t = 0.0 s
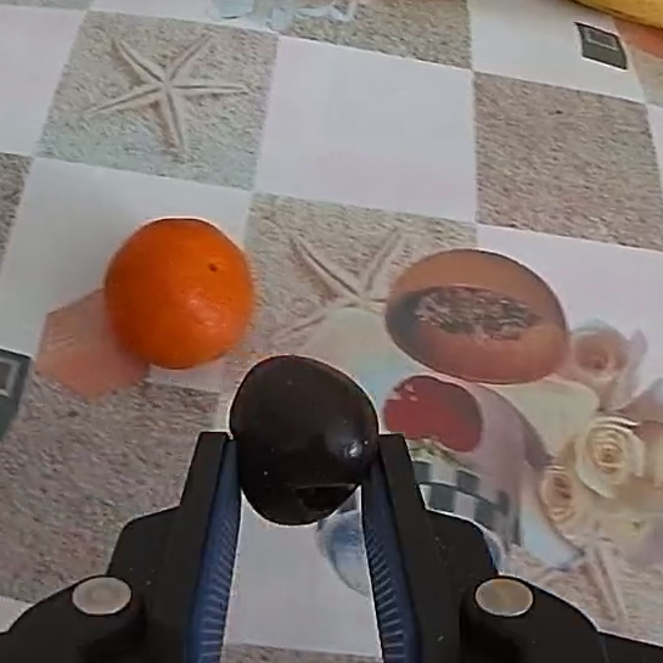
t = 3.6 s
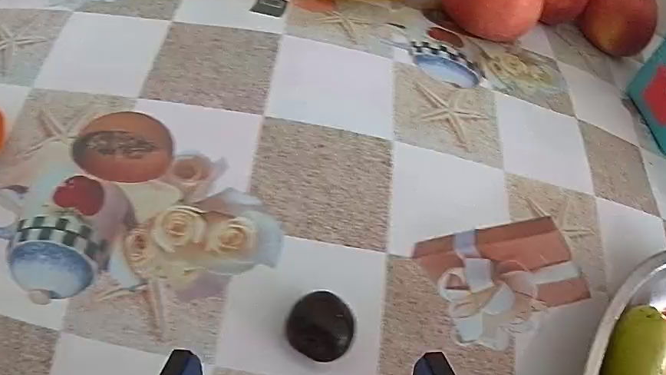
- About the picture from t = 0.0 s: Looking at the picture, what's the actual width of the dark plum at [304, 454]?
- 2.2 cm
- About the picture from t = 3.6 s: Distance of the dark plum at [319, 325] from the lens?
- 17.3 cm
